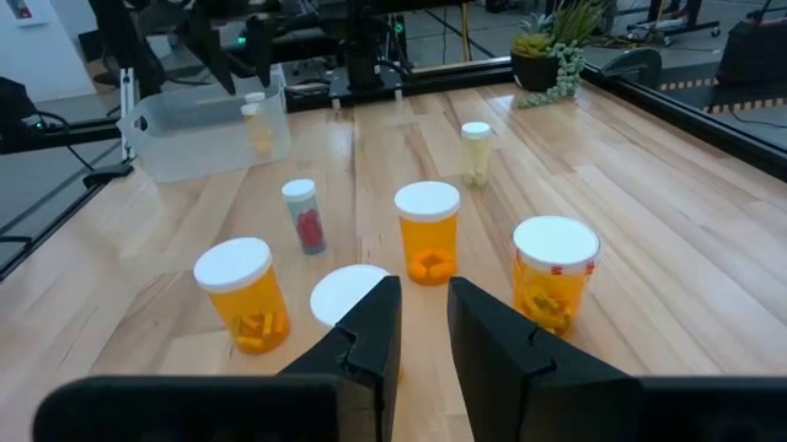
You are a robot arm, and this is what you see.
Would the hand remain short of the round white cap at [348, 283] following a 7 centimetres forward move along its axis? Return a boolean.

true

Side of the round white cap at [348, 283] with respect to the end effector: left or right?

Looks like left.

